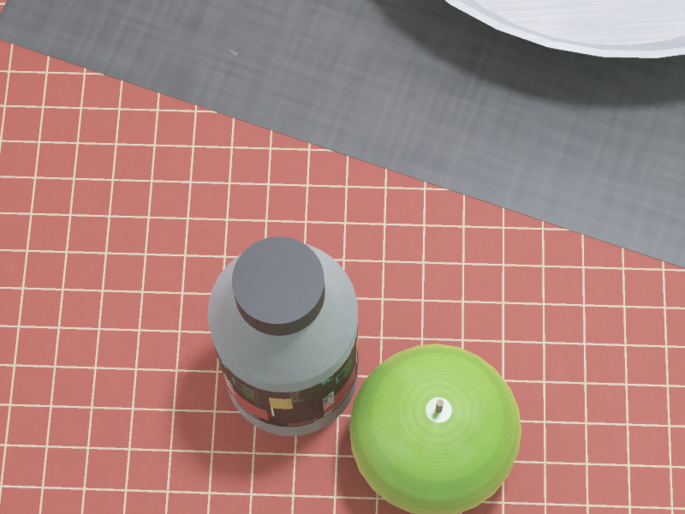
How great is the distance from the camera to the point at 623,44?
0.651 meters

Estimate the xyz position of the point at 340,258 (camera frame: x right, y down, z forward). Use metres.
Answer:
(-0.001, 0.001, 0.625)

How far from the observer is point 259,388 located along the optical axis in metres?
0.539

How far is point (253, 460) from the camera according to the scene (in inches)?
23.51

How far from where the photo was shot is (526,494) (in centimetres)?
59.1

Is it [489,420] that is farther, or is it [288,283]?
[489,420]

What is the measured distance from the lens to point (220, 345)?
532 mm

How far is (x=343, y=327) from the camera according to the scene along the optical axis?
0.530m

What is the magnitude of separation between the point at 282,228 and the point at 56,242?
9.1cm

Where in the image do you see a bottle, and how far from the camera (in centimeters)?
[286, 336], 51.5 centimeters

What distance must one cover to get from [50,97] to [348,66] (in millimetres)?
125

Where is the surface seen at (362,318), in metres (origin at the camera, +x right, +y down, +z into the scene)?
(0.008, 0.024, 0.616)

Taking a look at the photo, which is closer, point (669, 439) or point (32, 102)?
point (669, 439)

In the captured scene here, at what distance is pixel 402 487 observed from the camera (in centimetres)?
54.9

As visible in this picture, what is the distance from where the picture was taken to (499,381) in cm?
56.0

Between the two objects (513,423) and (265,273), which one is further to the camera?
(513,423)

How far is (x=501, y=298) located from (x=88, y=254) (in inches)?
6.51
